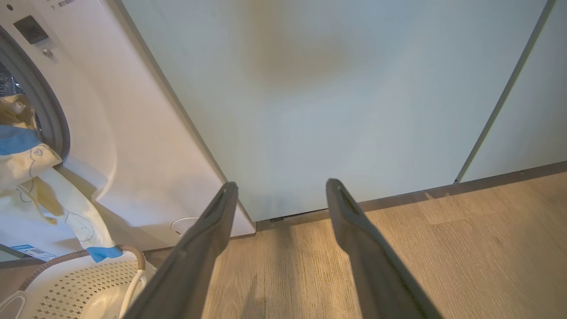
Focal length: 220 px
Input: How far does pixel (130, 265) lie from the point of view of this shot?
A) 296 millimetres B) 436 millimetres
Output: B) 436 millimetres
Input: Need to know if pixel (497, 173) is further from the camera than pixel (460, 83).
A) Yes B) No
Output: A) Yes
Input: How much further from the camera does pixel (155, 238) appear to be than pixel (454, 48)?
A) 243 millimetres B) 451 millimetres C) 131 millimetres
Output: A) 243 millimetres
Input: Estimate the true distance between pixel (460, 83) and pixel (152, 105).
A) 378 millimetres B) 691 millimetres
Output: A) 378 millimetres
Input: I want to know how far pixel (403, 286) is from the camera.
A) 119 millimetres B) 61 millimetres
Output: B) 61 millimetres
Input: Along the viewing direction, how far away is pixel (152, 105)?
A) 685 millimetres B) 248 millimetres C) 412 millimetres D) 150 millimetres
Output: B) 248 millimetres
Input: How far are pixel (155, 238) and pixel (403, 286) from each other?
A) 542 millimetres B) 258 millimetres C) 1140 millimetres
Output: A) 542 millimetres
